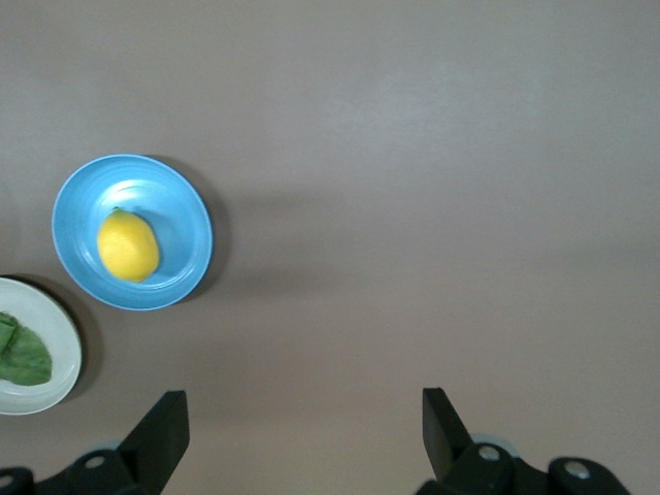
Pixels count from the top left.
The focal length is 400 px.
### Work out how far point (419, 66) is from the camera's viewpoint.
A) 0.469 m
B) 0.223 m
C) 0.324 m
A) 0.469 m

### Can you tell if point (231, 470) is closer to the camera than the blue plate located at (175, 206)?
A) Yes
B) No
B) No

### Of point (84, 68) and point (170, 470), which is a longer way from the camera?
A) point (170, 470)
B) point (84, 68)
B) point (84, 68)

### which is nearer, point (354, 308) or the lemon located at (128, 245)
A) the lemon located at (128, 245)
B) point (354, 308)
A) the lemon located at (128, 245)

### I want to know how far the lemon located at (128, 245) is from point (231, 470).
A) 0.241 m
B) 0.375 m
C) 0.155 m
B) 0.375 m

